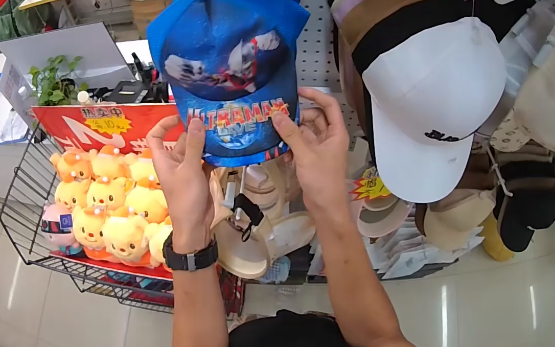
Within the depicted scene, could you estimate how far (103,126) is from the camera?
0.759 metres

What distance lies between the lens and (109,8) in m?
2.259

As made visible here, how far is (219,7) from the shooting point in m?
0.244

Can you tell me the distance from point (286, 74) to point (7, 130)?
1.255 meters

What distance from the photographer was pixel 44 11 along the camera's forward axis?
7.029 feet

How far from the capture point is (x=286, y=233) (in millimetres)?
573

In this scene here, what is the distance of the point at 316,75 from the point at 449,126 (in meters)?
0.380

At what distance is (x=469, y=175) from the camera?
54.1 centimetres

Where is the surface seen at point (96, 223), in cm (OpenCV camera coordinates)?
(-49.4, 15.3, 76.3)

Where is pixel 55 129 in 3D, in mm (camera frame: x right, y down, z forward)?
(-684, -122, 790)

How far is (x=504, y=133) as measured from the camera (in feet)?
1.320

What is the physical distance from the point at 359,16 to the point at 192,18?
211mm

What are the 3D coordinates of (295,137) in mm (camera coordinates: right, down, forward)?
(21, -41, 364)

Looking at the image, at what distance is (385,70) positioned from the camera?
296 mm

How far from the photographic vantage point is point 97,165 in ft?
2.753
